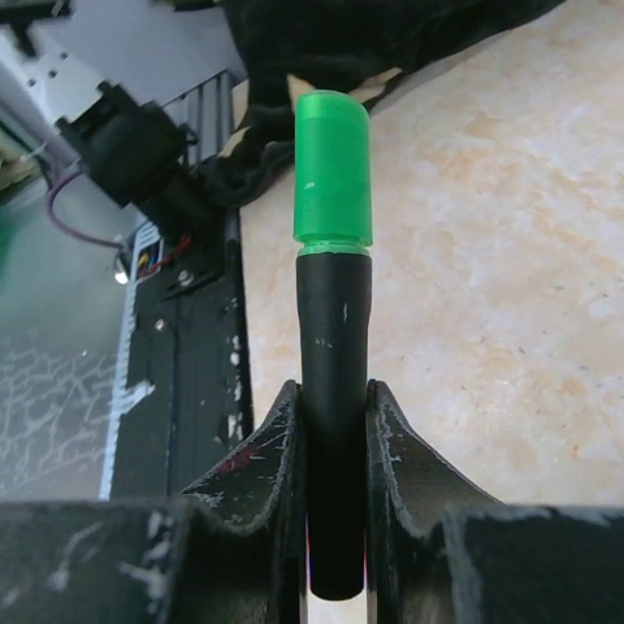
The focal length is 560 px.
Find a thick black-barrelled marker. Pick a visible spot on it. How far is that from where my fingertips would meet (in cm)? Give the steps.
Where the fingertips would meet: at (342, 393), depth ≈ 14.9 cm
Thick black-barrelled marker: at (332, 224), depth ≈ 11.4 cm
Forward = object depth - fingertip depth = 11.4 - 14.9 = -3.5 cm
Right of the fingertips ≈ -0.1 cm
Down from the fingertips ≈ -3.9 cm
Distance = √(forward² + right² + down²) = √((-3.5)² + (-0.1)² + (-3.9)²) = 5.2 cm
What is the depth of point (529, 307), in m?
0.362
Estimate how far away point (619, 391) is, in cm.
30.7
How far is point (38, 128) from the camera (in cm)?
78.1
